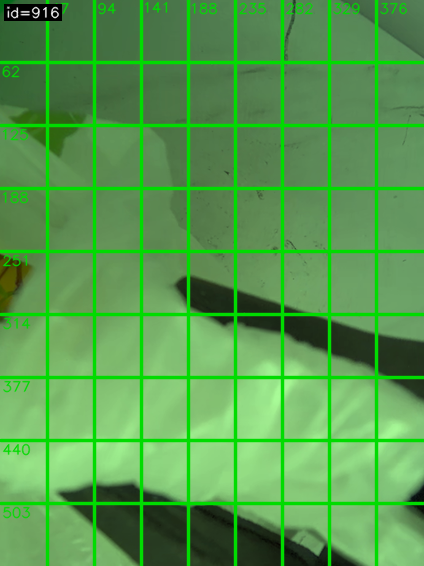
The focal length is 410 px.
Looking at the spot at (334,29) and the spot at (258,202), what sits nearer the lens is the spot at (258,202).
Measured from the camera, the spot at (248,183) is 0.415 m away.
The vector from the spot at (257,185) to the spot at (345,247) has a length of 0.119 m.
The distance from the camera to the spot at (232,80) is 0.417 m.
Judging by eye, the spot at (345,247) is 0.468 m from the camera.
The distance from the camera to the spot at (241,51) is 0.423 m.
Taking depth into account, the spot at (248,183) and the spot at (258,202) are 0.019 m apart.
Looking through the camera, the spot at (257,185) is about 0.420 m away.
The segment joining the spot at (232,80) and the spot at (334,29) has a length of 0.142 m.
